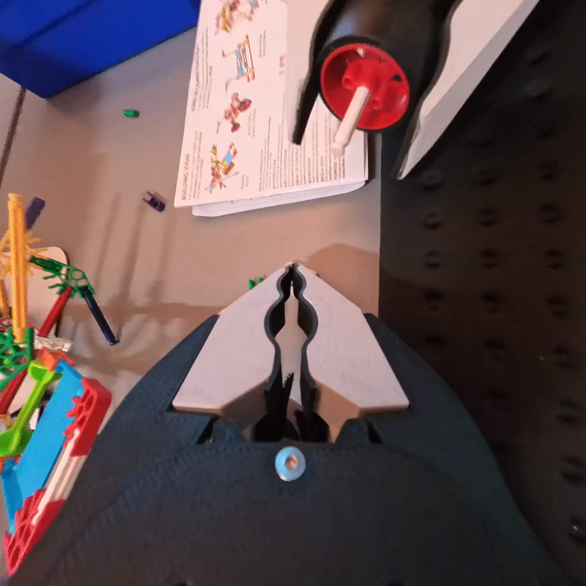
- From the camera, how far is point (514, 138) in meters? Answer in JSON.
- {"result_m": 0.122}
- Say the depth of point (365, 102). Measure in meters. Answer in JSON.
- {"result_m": 0.098}
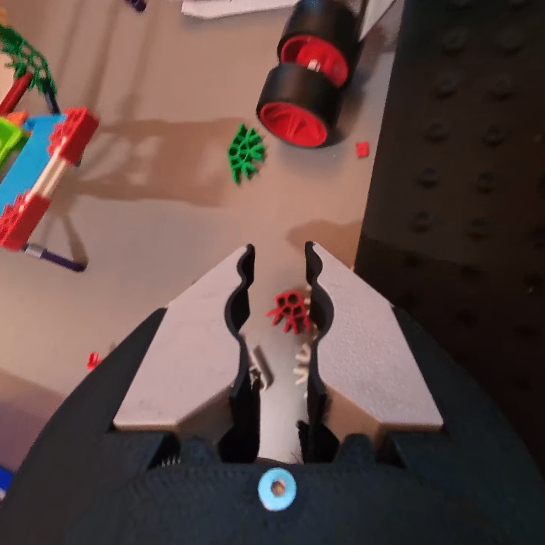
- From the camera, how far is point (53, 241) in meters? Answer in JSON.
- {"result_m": 0.238}
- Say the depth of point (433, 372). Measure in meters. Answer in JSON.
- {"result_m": 0.072}
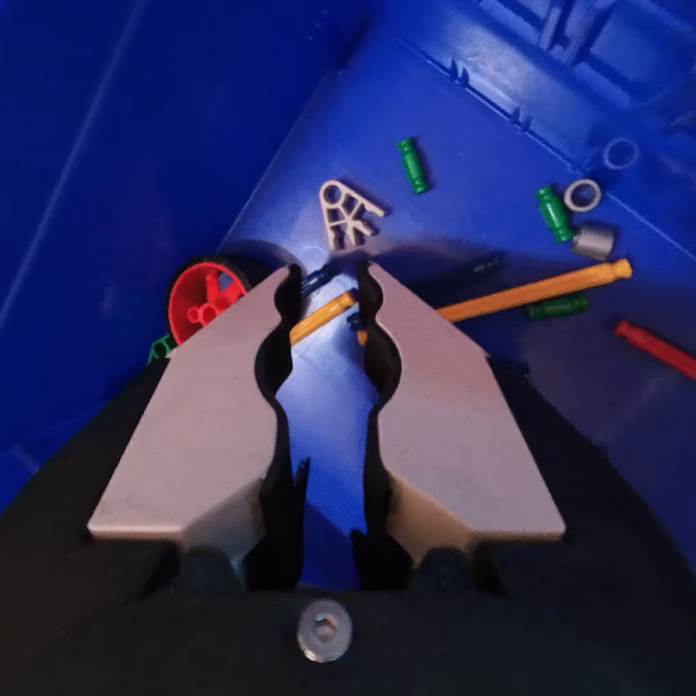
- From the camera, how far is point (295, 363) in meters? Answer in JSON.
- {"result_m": 0.178}
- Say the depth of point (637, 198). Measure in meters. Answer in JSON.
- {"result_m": 0.126}
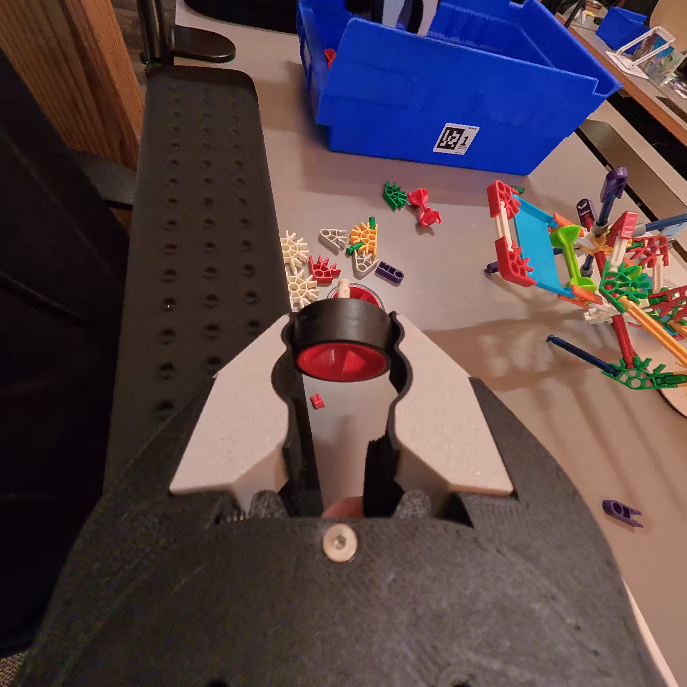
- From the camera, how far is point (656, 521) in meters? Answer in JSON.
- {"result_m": 0.200}
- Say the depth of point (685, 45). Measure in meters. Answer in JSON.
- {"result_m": 1.305}
